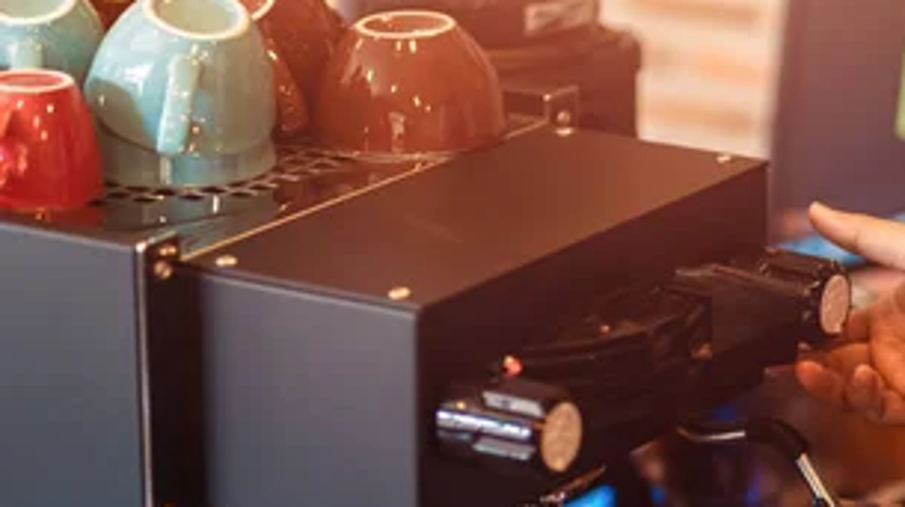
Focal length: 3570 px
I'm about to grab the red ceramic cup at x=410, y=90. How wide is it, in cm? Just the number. 8.2
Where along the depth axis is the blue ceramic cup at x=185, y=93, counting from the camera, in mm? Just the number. 1531
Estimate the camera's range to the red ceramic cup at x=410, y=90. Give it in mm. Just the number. 1602
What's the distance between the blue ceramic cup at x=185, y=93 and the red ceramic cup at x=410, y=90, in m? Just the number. 0.113
